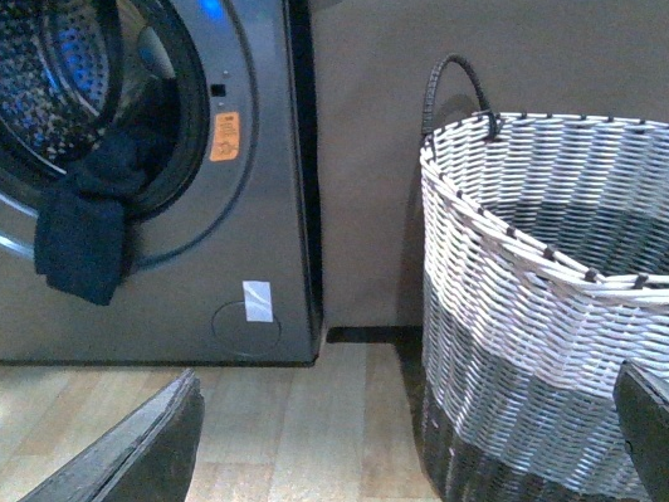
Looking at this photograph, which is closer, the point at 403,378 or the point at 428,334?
the point at 428,334

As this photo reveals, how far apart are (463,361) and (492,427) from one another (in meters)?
0.076

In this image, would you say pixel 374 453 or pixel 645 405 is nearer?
pixel 645 405

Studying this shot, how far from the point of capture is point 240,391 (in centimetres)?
82.5

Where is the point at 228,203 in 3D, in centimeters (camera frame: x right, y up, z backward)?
(-14.8, 6.6, -70.9)

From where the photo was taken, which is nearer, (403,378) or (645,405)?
(645,405)

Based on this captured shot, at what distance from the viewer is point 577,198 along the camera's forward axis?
66.3cm

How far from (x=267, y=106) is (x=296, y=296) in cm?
27.3

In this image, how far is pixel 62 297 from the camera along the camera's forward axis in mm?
790

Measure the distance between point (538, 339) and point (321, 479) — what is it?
0.431 metres

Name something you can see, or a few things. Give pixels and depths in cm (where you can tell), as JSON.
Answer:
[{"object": "perforated steel drum", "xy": [29, 48]}, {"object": "black handle", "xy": [430, 101], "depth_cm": 59.0}]

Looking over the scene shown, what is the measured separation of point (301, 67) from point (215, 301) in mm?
364

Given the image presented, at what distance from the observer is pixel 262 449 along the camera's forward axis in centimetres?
73.7

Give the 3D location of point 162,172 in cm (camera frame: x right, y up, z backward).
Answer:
(-24.2, 11.0, -72.0)

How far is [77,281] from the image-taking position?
28.54 inches

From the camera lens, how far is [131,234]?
751 mm

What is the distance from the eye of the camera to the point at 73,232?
71.6 cm

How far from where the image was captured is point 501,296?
411 millimetres
